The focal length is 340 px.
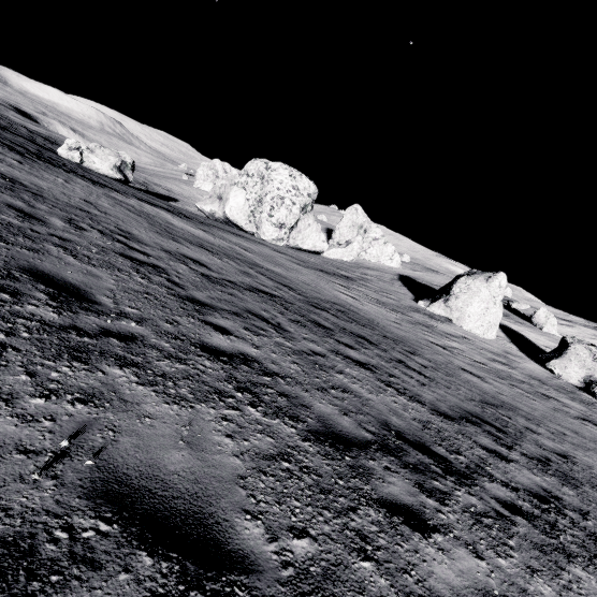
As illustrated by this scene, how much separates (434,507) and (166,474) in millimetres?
3031

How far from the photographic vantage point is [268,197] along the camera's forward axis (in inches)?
1247

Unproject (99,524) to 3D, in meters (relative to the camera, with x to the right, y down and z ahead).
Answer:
(-1.21, 1.38, 2.13)

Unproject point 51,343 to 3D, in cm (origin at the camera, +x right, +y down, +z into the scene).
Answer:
(-257, 46, 366)

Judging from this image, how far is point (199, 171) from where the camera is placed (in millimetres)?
76270

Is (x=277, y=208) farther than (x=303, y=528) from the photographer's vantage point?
Yes

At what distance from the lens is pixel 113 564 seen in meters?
1.96

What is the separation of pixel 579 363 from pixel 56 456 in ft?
86.0

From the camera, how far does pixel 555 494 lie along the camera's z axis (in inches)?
235

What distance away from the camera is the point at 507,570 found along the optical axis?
3.41 metres

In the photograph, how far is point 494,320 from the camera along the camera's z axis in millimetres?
23941

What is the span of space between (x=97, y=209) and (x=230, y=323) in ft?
26.2

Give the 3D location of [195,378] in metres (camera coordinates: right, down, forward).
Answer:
(-1.25, 0.98, 4.27)

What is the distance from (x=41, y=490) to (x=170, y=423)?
45.5 inches

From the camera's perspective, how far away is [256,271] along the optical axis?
14043 millimetres

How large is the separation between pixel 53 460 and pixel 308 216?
112ft

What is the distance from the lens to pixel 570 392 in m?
18.3

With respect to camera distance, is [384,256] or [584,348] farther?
[384,256]

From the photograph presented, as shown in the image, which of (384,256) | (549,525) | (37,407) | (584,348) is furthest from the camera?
(384,256)

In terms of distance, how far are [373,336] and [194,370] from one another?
28.4 ft

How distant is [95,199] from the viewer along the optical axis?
13.4m

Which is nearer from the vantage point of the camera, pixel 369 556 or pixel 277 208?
pixel 369 556

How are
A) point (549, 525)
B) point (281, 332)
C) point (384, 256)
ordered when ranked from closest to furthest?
point (549, 525), point (281, 332), point (384, 256)
